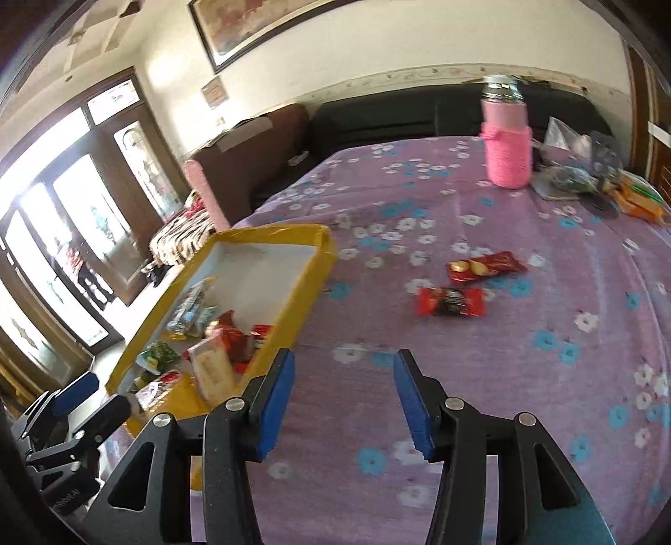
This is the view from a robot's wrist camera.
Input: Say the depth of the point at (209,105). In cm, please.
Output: 176.1 cm.
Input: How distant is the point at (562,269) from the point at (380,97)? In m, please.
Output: 1.518 m.
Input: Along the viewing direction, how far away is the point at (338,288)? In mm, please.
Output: 288 mm.
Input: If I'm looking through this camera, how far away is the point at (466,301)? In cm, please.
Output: 21.6 cm.
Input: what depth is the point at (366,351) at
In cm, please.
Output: 22.2 cm.
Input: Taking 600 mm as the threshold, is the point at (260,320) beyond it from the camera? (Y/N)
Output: N.
